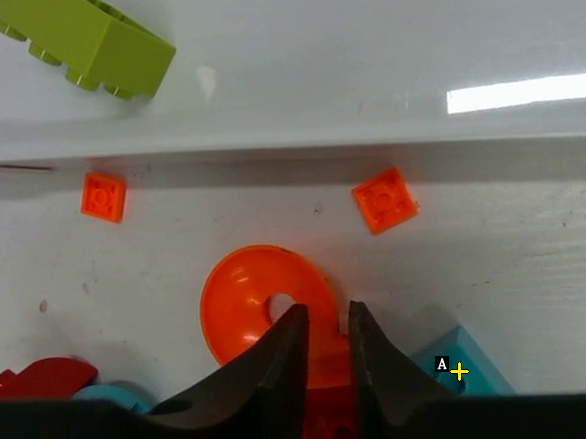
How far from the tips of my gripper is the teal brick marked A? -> It's 4.2 cm.
